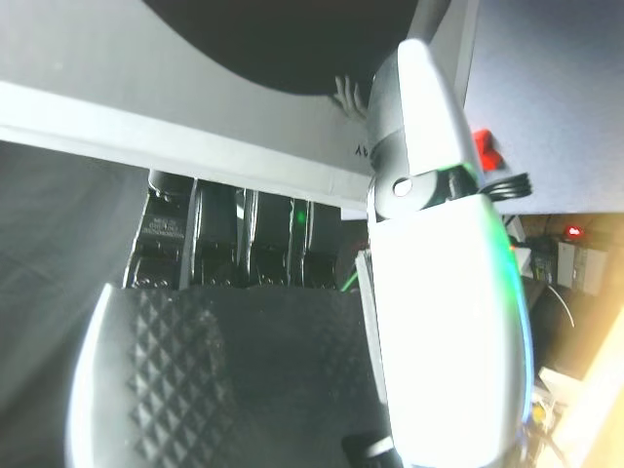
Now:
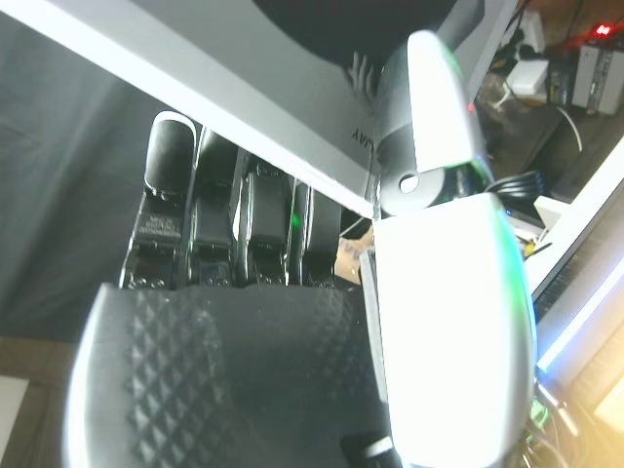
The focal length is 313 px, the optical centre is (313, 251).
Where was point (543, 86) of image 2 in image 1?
[529, 267]
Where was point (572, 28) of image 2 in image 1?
[548, 227]
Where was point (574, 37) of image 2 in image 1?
[551, 234]
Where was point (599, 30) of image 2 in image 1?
[571, 231]
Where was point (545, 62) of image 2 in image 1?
[528, 250]
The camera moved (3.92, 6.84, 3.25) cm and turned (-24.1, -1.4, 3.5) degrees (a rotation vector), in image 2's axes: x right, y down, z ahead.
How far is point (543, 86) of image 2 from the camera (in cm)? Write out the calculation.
In image 1: (529, 267)
Lens distortion: too large to triangulate
Depth by eye ~ 67.4 cm
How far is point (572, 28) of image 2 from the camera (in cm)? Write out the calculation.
In image 1: (548, 227)
Lens distortion: too large to triangulate
Depth by eye ~ 55.6 cm
